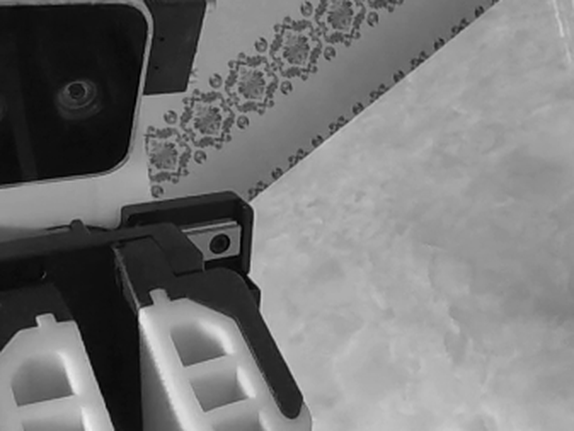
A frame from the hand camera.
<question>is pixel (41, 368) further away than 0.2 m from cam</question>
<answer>No.</answer>
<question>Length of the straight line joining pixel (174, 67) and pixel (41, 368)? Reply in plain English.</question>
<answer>~0.068 m</answer>
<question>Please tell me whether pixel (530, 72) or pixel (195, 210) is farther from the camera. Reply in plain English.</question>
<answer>Pixel (530, 72) is deeper.</answer>
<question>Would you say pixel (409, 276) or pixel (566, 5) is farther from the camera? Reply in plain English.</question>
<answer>Pixel (566, 5) is farther.</answer>
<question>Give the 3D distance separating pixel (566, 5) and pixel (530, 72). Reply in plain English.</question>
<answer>0.095 m</answer>
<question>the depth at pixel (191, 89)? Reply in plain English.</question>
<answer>I'd estimate 0.705 m.</answer>
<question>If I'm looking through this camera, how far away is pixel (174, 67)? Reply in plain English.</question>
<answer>Its depth is about 0.146 m.</answer>
